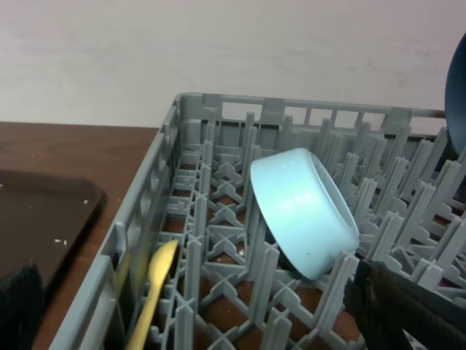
How far apart sideways are the gripper tips and the grey rack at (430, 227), and in what direction?
right by 28.2 cm
Looking down the gripper's axis, how far ahead of the tips is the yellow spoon?
roughly 15.1 cm
The light blue bowl at (305, 210) — left of the gripper or not? Write 1 for yes and 0 for no.
0
need to line the fingers up with the yellow spoon, which way, left or right?
left
how far in front of the tool tip is the grey rack, along the approach
roughly 24.0 cm
